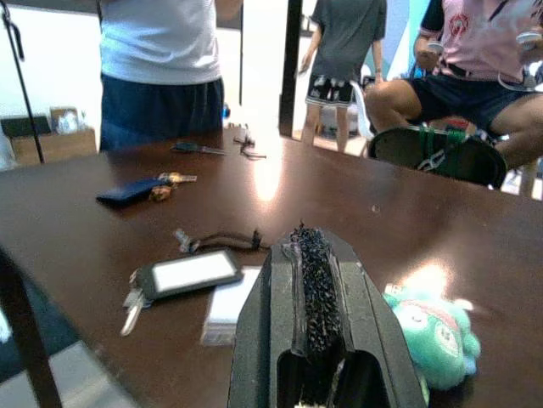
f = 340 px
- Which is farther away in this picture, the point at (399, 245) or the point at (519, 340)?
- That's the point at (399, 245).
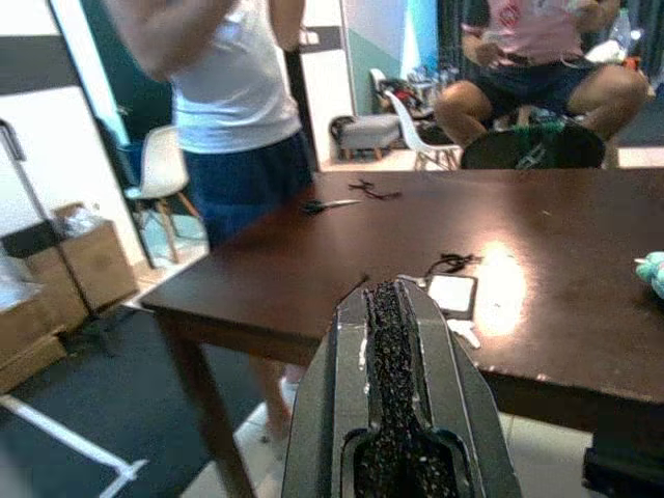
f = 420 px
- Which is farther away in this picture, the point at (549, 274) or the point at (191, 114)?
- That's the point at (191, 114).
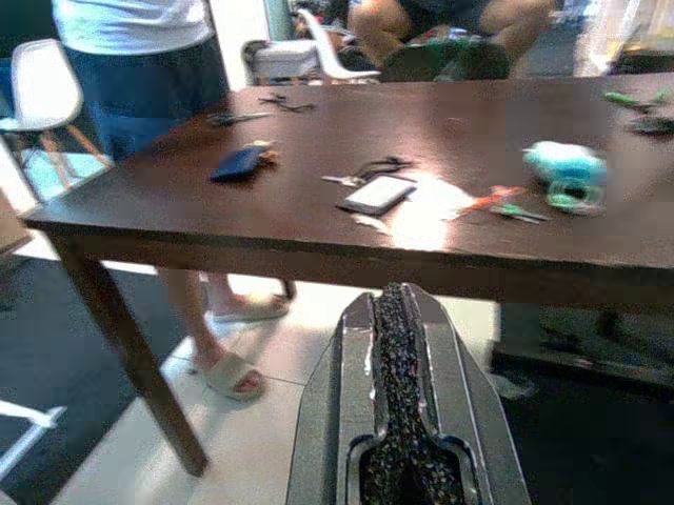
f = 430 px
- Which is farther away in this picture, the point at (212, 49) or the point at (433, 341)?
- That's the point at (212, 49).
